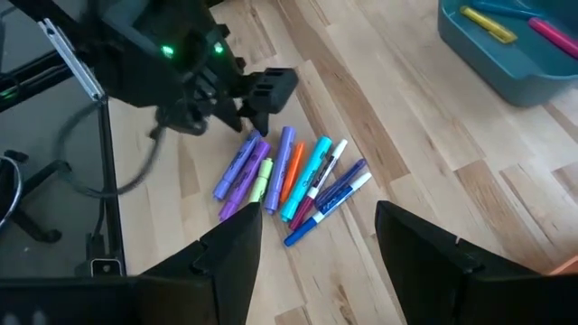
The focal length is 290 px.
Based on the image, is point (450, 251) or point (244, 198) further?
point (244, 198)

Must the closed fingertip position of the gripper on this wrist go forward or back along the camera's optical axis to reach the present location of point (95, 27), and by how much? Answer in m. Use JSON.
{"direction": "forward", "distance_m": 0.090}

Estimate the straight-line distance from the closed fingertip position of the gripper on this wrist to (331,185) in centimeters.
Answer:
27.3

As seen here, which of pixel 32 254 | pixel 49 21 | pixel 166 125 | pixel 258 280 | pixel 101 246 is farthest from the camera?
pixel 32 254

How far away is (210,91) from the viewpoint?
0.984 ft

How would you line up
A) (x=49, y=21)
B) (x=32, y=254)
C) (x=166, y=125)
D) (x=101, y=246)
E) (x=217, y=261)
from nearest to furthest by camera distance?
(x=217, y=261), (x=166, y=125), (x=101, y=246), (x=49, y=21), (x=32, y=254)

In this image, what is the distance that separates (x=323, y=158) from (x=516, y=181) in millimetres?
226

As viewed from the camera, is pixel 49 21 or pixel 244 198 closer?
pixel 244 198

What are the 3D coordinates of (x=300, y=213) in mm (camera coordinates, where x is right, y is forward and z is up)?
(7, 371, -64)

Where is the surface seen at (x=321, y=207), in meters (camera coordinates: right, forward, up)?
(0.033, 0.366, -0.055)

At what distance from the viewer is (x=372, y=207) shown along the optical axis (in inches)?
14.15

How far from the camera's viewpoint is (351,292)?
330 millimetres

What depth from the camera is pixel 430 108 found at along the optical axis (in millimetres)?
388

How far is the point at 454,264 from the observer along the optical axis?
0.06m

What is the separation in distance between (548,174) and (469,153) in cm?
8.3

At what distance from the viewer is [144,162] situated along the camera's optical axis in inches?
18.40

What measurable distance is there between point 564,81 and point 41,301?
15.92 inches

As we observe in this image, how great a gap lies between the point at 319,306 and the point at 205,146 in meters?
0.28

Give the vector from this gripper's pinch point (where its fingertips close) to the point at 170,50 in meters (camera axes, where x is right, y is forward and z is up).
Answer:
(-0.106, 0.115, 0.106)

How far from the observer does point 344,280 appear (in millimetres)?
337

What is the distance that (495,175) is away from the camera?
0.34 m

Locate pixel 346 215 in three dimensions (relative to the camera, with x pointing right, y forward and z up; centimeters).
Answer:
(6.4, 36.3, -6.5)

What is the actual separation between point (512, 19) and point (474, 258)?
486 millimetres

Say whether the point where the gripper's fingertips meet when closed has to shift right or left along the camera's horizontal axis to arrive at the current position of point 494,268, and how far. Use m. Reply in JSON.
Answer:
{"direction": "right", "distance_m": 0.030}

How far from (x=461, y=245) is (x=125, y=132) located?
0.55 m

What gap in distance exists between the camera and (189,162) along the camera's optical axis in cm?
44.6

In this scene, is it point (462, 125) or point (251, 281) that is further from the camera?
point (462, 125)
